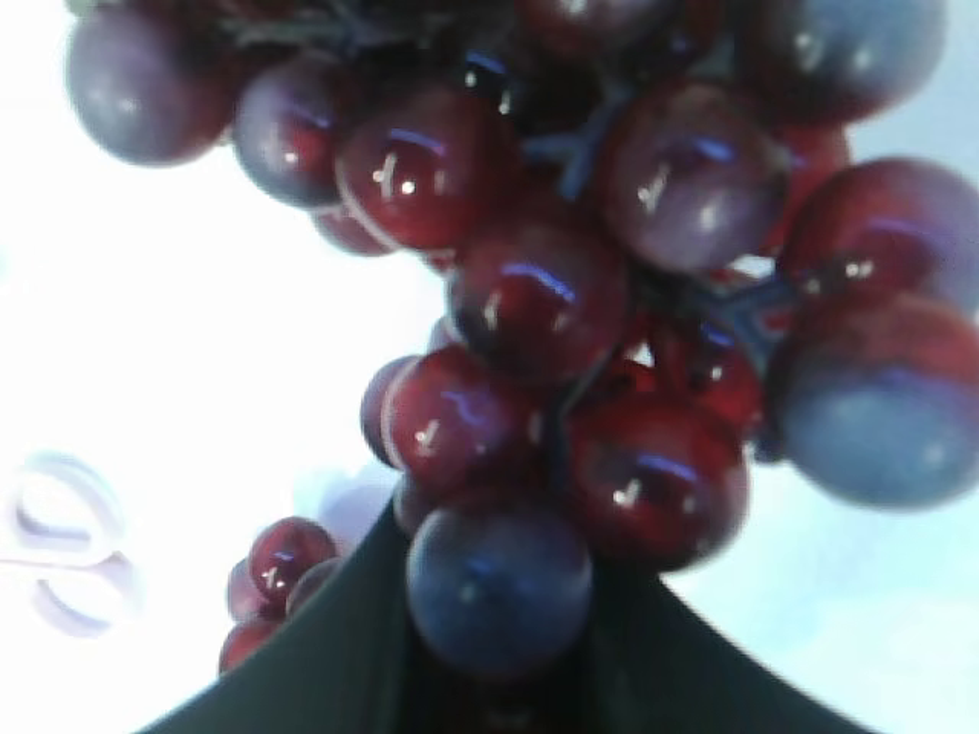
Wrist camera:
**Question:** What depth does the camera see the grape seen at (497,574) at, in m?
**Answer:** 0.071 metres.

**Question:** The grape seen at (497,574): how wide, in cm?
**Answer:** 1.8 centimetres.

